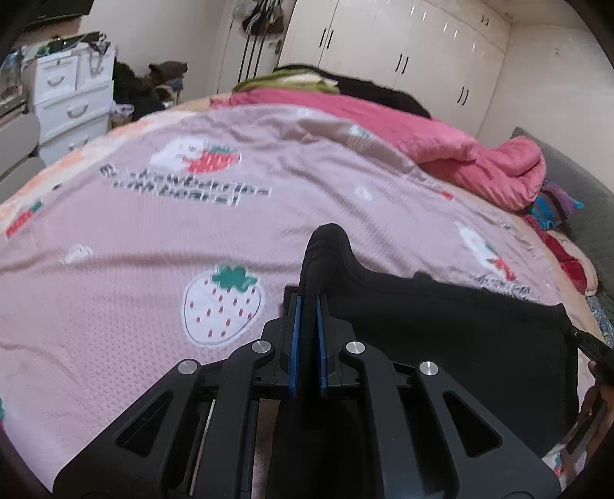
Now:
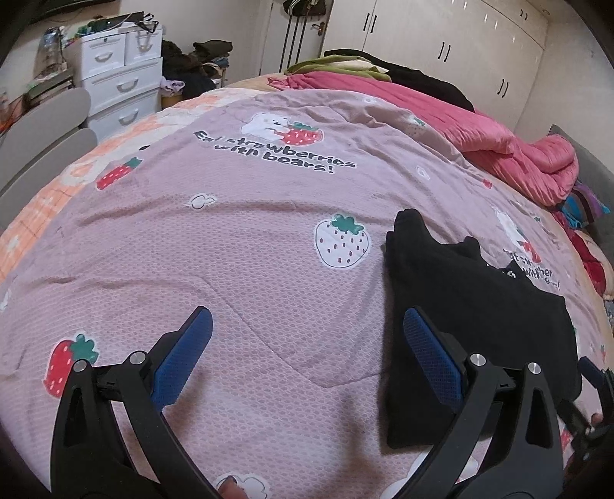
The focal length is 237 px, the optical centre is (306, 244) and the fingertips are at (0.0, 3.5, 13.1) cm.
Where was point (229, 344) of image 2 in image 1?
[86, 429]
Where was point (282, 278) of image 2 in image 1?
[136, 359]
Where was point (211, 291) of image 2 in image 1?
[71, 367]
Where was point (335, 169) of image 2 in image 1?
[241, 200]
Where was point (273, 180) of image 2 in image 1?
[159, 222]
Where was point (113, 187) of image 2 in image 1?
[16, 237]
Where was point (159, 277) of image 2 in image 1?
[35, 344]
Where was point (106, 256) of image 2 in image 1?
[4, 316]
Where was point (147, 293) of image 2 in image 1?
[27, 360]
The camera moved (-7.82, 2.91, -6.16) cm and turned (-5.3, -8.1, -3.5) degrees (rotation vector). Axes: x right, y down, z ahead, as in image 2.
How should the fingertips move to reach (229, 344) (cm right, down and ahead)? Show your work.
In image 1: (86, 429)
Lens distortion: too large to triangulate
Estimated depth ≈ 14.9 cm
Right of the camera ≈ -5.4 cm
Down from the camera ≈ 7.0 cm
From the fingertips = (right, down, depth) - fingertips = (-5.4, 7.0, 14.9) - (0.0, 3.5, 13.1) = (-5.4, 3.5, 1.8) cm
If I closed now, would that point be between the fingertips? no
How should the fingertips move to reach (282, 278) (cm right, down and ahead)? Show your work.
In image 1: (136, 359)
Lens distortion: too large to triangulate
Estimated depth ≈ 19.4 cm
Right of the camera = (x - centre x) × depth / focal length = (282 - 306) × 19.4 / 237 = -2.0 cm
Down from the camera = (y - centre y) × depth / focal length = (278 - 244) × 19.4 / 237 = 2.8 cm
From the fingertips = (right, down, depth) - fingertips = (-2.0, 2.8, 19.4) - (0.0, 3.5, 13.1) = (-2.0, -0.7, 6.3) cm
If I closed now, would that point be between the fingertips? no
